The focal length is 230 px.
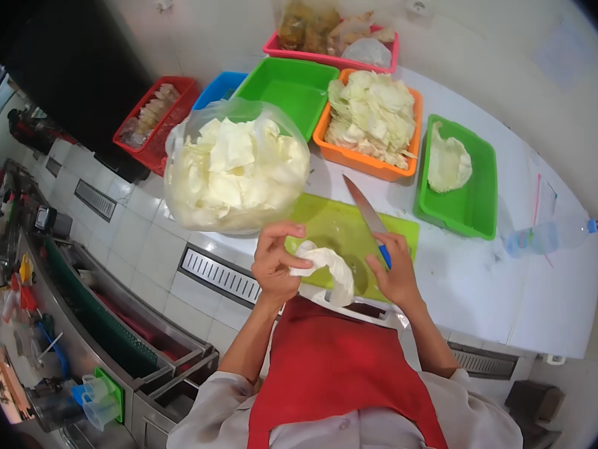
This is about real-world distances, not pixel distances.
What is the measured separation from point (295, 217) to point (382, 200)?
8.81 inches

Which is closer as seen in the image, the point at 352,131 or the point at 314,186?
the point at 352,131

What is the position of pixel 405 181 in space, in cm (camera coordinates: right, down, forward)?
(27.8, -11.7, 55.2)

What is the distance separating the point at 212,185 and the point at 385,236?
12.73 inches

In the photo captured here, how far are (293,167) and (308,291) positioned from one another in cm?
29.3

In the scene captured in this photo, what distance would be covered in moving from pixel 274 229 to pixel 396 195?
395 mm

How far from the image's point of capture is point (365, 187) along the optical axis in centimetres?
56.2

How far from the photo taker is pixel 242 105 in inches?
14.75

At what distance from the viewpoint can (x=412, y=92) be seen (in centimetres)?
51.3

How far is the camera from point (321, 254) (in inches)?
11.70

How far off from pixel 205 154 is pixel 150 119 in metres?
1.527

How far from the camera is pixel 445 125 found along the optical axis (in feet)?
1.667

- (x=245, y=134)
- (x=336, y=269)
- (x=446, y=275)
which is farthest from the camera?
(x=446, y=275)

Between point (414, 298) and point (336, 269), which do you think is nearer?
point (336, 269)

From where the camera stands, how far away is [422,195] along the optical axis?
0.446 metres

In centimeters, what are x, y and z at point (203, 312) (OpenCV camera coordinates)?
(-71.0, 63.5, 150.4)

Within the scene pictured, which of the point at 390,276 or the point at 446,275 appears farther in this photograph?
the point at 446,275

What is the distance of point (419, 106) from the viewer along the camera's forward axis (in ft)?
1.680

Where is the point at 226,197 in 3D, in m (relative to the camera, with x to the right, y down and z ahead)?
(-0.123, -0.047, 0.377)

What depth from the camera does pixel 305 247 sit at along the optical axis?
1.031ft

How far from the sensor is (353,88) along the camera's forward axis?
42.6 cm

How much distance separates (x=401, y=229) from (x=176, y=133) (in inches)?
20.12

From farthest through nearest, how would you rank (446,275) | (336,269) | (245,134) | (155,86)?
(155,86)
(446,275)
(245,134)
(336,269)
